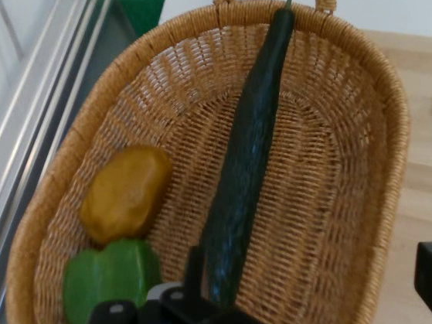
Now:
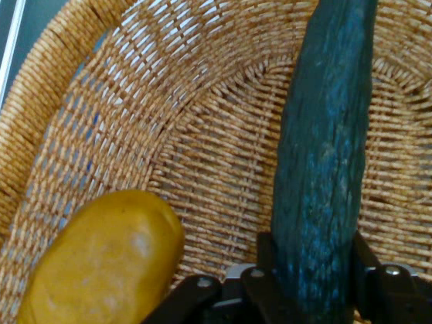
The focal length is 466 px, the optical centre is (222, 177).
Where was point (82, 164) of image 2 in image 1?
[121, 136]
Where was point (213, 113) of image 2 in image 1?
[197, 116]
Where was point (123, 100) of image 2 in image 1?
[147, 105]
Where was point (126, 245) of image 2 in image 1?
[141, 166]
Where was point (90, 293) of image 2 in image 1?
[121, 185]
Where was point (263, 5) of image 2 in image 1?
[229, 61]
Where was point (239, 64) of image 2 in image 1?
[214, 91]
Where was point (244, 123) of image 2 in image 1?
[213, 122]
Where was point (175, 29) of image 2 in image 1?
[179, 70]
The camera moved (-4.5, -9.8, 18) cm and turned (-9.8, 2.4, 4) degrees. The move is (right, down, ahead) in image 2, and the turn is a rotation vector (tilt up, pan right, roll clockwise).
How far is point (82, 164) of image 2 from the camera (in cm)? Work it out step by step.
Match in image 1: (121, 136)
Lens distortion: small
Without the rotation = (121, 136) rotated by (9.8, -2.4, -4) degrees = (91, 61)
Disparity in y = 61 - 164 = -103 px
Pixels from centre = 61 - 177 = -116 px
Depth = (focal length × move down - pixels from centre × move ahead) / disparity = (466 × (-9.8) - (-116) × 18) / (-103) = (-4566.8 - (-2088)) / (-103) = -2478.8 / (-103) = 24.1 cm
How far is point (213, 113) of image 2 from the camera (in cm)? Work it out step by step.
Match in image 1: (197, 116)
Lens distortion: small
Without the rotation = (197, 116) rotated by (9.8, -2.4, -4) degrees = (169, 35)
Disparity in y = 35 - 113 = -78 px
Pixels from centre = 35 - 177 = -142 px
Depth = (focal length × move down - pixels from centre × move ahead) / disparity = (466 × (-9.8) - (-142) × 18) / (-78) = (-4566.8 - (-2556)) / (-78) = -2010.8 / (-78) = 25.8 cm
